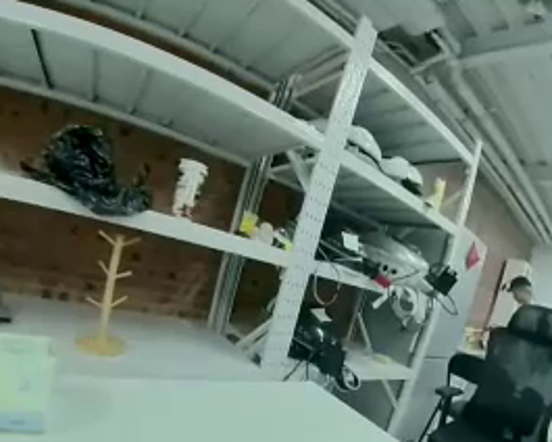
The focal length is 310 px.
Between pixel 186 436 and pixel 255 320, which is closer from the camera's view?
pixel 186 436

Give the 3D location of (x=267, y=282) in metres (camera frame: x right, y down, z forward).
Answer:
(-0.051, 0.345, 1.780)

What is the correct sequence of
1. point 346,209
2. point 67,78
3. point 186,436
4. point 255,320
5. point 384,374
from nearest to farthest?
point 186,436
point 67,78
point 384,374
point 255,320
point 346,209

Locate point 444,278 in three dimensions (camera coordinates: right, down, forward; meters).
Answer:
(0.849, 0.258, 1.440)

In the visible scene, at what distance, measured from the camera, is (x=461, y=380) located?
1601 mm

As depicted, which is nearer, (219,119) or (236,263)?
(219,119)

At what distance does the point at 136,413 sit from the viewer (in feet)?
1.10

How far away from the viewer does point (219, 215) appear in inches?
64.83

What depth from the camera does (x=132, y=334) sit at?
1.07 metres

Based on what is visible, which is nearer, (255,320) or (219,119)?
(219,119)

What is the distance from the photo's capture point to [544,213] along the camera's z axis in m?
3.34

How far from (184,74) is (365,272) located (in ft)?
3.15

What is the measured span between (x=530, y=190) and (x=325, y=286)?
9.278 feet

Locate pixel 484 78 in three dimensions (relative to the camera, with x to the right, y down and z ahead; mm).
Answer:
(1688, -1310, 2373)

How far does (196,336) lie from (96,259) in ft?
1.91

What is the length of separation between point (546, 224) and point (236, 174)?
4.36 m

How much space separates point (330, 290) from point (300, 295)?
986 millimetres

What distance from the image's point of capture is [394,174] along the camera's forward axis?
1497 millimetres

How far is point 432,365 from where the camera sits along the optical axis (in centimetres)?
162.6

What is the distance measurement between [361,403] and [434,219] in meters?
1.24

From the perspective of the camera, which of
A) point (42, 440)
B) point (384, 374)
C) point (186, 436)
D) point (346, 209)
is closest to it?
point (42, 440)

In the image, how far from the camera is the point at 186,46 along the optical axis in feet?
4.84

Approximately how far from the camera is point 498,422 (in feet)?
3.80
